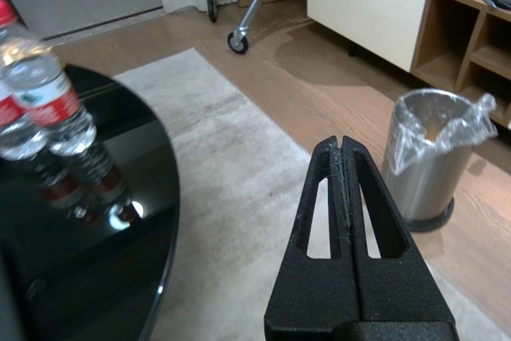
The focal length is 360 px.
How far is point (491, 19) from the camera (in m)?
0.99
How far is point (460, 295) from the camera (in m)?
0.83
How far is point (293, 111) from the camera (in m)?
1.34
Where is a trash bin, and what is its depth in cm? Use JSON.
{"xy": [421, 182], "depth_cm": 83.5}
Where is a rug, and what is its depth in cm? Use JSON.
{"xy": [241, 160], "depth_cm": 114.9}
